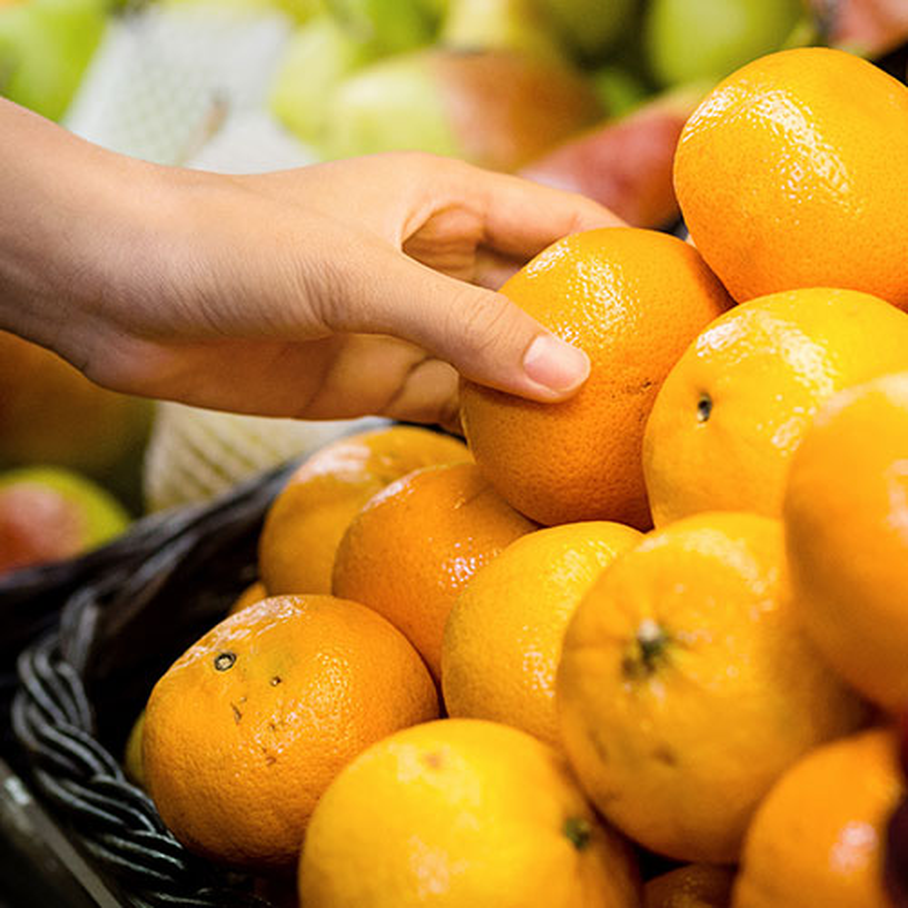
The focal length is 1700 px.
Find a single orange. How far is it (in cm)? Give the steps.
Position in the image: (694, 687)
Edge pixels: (669, 854), (720, 513)
Size in pixels = sqrt((720 - 669)^2 + (854 - 513)^2) = 345 px
Physical size ≈ 7.3 cm
Depth = focal length * physical size / size in pixels = 1700 * 7.3 / 345 = 36.0 cm
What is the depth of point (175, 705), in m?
0.434
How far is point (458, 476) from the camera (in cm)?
47.6
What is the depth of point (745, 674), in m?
0.356
